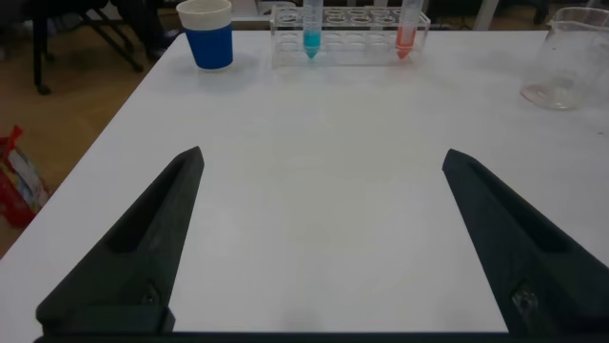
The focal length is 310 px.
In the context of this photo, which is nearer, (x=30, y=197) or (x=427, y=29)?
(x=427, y=29)

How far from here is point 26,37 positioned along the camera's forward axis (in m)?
2.529

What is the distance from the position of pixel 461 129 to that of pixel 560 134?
0.383ft

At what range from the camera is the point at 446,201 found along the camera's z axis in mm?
293

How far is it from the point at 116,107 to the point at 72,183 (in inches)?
66.29

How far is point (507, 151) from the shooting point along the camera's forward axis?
346 mm

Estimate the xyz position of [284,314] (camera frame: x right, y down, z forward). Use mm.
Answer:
(-11, 103, 218)

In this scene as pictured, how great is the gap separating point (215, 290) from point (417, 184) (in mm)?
212

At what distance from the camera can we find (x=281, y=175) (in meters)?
0.319

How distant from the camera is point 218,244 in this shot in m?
0.260

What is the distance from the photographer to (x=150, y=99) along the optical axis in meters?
0.426

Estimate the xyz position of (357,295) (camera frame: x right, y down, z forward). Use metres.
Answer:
(0.043, 0.093, 0.228)

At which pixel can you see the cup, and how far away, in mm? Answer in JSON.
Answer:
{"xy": [210, 34], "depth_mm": 438}

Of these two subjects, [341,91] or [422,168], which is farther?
[341,91]

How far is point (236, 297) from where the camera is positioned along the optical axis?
227 mm

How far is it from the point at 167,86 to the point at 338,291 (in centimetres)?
38.2

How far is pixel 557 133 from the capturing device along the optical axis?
370 millimetres

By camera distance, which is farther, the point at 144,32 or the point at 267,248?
the point at 144,32
